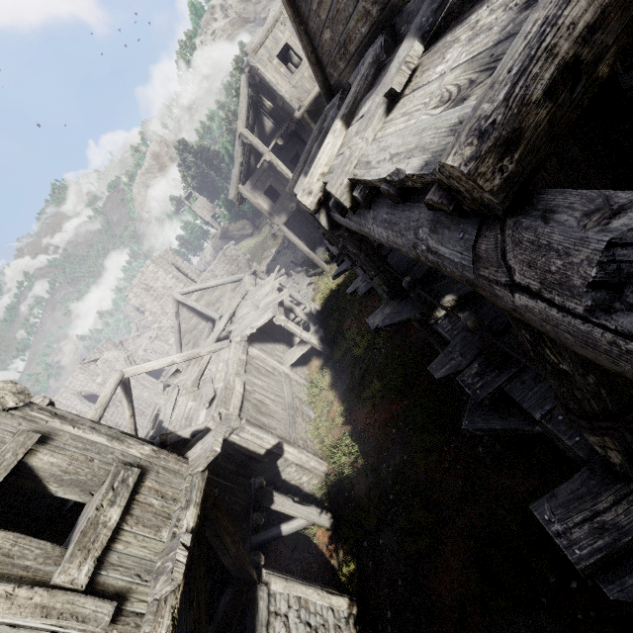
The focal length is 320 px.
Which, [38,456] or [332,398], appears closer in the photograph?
[38,456]

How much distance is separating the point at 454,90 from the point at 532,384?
9.39ft

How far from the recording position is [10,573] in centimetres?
289

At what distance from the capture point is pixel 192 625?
3963mm

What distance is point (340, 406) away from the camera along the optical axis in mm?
12812

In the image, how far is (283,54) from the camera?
1691cm

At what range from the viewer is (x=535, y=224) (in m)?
1.32

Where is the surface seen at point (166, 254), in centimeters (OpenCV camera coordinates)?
(-1552, -640, 3278)

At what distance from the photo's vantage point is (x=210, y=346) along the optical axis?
47.5 ft

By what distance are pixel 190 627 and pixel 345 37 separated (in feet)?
30.3

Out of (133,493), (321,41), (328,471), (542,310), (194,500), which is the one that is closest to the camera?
(542,310)

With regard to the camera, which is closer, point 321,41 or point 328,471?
point 321,41

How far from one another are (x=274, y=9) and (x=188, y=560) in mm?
17585

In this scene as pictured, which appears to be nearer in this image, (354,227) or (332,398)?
(354,227)

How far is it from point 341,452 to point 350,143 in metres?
9.50

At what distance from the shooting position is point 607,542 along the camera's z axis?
225 centimetres

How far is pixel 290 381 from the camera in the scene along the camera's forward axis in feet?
50.3

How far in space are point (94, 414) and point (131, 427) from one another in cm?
401

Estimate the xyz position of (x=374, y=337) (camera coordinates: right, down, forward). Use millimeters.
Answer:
(2322, 853, 12703)

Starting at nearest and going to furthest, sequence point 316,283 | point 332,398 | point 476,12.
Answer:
point 476,12
point 332,398
point 316,283

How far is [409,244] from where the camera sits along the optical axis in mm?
2473

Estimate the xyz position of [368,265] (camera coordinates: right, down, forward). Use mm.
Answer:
(955, -937, 5820)

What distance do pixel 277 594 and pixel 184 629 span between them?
11.0ft
